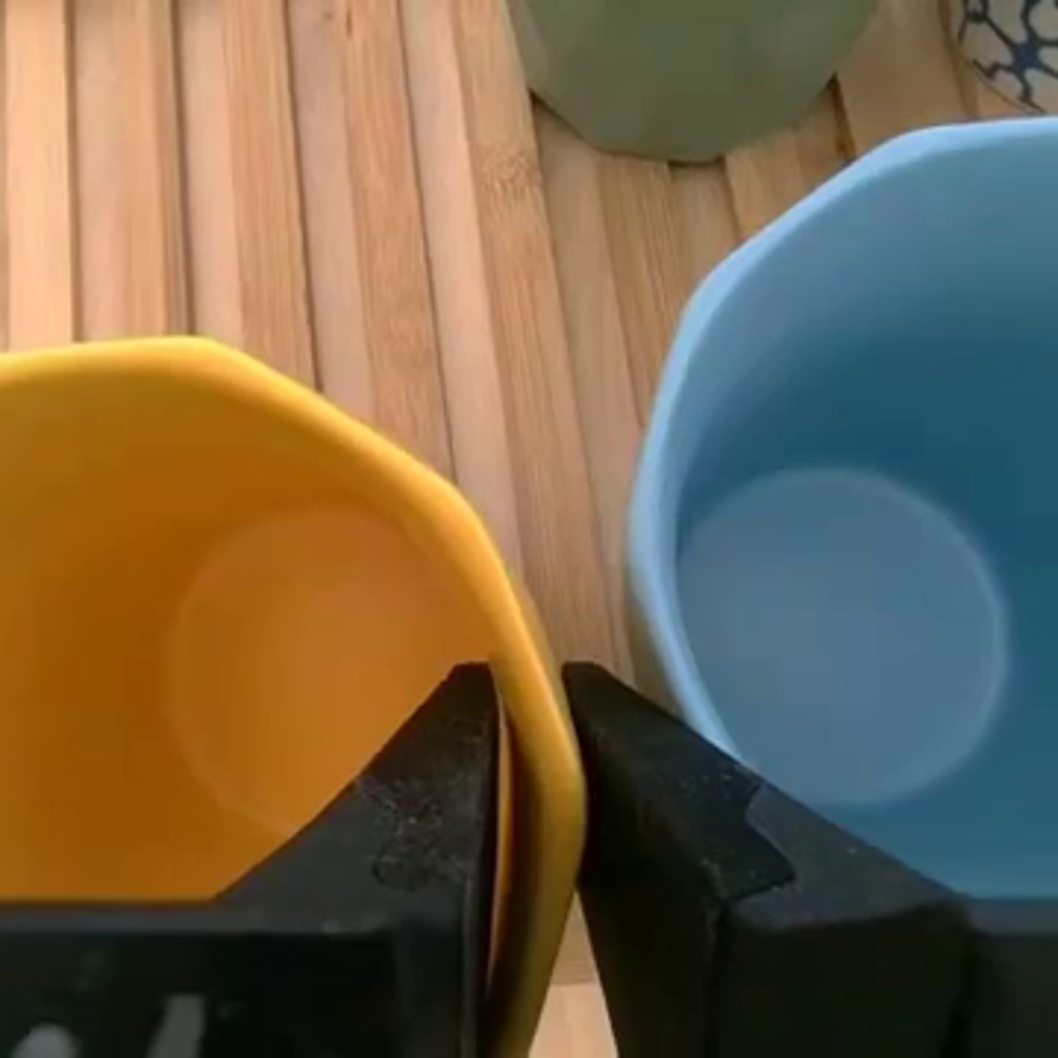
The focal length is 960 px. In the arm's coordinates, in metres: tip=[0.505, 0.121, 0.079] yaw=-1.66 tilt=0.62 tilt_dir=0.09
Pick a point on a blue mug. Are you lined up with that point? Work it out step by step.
Blue mug: at (968, 474)
Going straight down, the gripper lands at: (536, 699)
Error right in the picture ≈ 0.072 m
Error up in the picture ≈ 0.041 m
Picture right, in the arm's axes = (cos(yaw), sin(yaw)) = (cos(-1.66), sin(-1.66)) = (-0.089, -0.996)
Picture up, in the arm's axes = (-sin(yaw), cos(yaw)) = (0.996, -0.089)
Move = error right · picture right + error up · picture up = 0.072 · (-0.089, -0.996) + 0.041 · (0.996, -0.089) = (0.034, -0.075) m
New position = tip + move = (0.505, 0.121) + (0.034, -0.075) = (0.539, 0.046) m
Length of the move = √(0.034² + (-0.075)²) = 0.082 m
Lined up (within 0.02 m)? 0.082 ≥ 0.02, so no
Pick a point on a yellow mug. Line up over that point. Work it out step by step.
Yellow mug: at (104, 662)
Going straight down, the gripper lands at: (536, 699)
Error right in the picture ≈ -0.065 m
Error up in the picture ≈ 0.007 m
Picture right, in the arm's axes = (cos(yaw), sin(yaw)) = (cos(-1.66), sin(-1.66)) = (-0.089, -0.996)
Picture up, in the arm's axes = (-sin(yaw), cos(yaw)) = (0.996, -0.089)
Move = error right · picture right + error up · picture up = -0.065 · (-0.089, -0.996) + 0.007 · (0.996, -0.089) = (0.013, 0.064) m
New position = tip + move = (0.505, 0.121) + (0.013, 0.064) = (0.518, 0.185) m
Length of the move = √(0.013² + 0.064²) = 0.065 m
Lined up before moving (within 0.02 m)? 0.065 ≥ 0.02, so no
